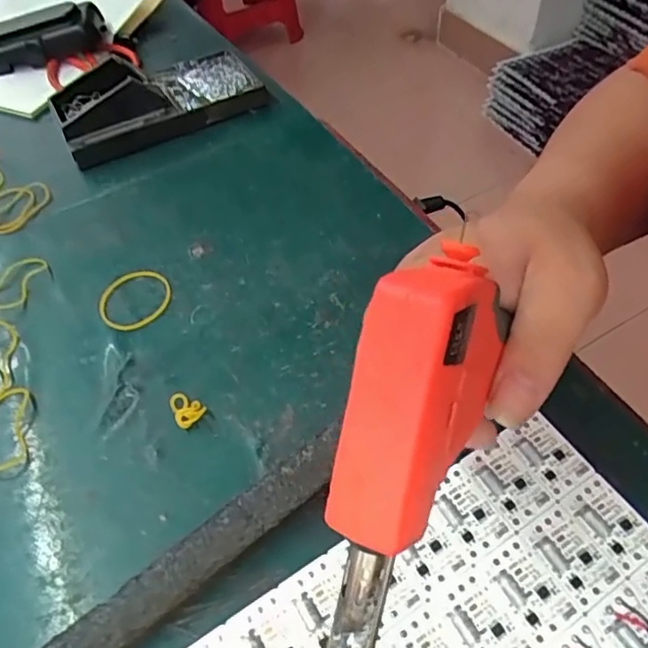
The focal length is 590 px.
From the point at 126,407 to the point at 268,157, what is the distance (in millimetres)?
224

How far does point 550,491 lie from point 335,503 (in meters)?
0.142

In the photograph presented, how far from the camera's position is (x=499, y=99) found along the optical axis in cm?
174.4

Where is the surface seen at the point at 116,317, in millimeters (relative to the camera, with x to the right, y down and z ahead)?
(-126, -4, 358)

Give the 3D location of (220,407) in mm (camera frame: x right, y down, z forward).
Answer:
(-55, 45, 314)

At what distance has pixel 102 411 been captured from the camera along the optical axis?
12.51 inches

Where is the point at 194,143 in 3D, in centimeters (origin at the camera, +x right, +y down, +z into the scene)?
(-10.1, -14.2, 46.1)

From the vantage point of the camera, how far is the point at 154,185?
436 mm

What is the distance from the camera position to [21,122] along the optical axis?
0.517 m

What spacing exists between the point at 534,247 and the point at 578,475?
0.125 metres

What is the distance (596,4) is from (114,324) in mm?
1989

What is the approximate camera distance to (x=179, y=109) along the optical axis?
19.15 inches

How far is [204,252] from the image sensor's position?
38.8 centimetres

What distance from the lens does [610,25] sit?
1.760m

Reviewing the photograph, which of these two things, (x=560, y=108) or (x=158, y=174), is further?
(x=560, y=108)

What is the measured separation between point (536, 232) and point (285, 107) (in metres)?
0.309

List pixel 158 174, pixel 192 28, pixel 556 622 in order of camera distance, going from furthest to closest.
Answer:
pixel 192 28 > pixel 158 174 > pixel 556 622

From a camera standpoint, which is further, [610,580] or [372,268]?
[372,268]

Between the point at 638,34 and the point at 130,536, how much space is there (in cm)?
196.0

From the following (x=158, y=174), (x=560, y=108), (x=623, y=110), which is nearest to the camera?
(x=623, y=110)

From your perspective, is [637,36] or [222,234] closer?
[222,234]

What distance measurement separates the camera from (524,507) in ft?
0.889

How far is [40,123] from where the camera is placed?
0.513 metres
